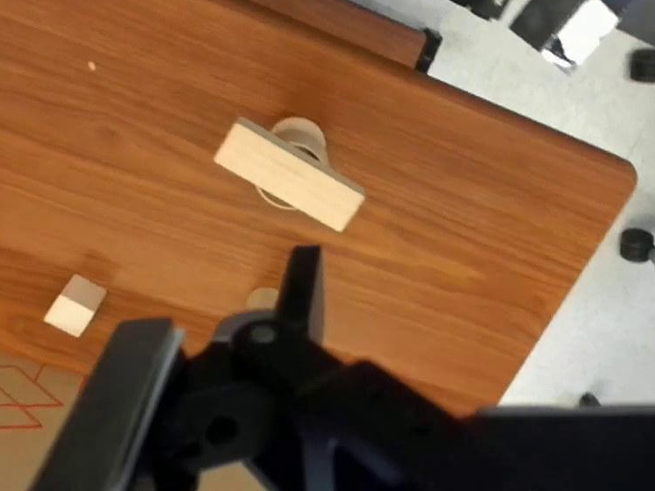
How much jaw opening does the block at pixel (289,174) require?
around 1.3 inches
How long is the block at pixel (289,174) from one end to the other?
around 3.5 inches
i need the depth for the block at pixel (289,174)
around 15.2 inches
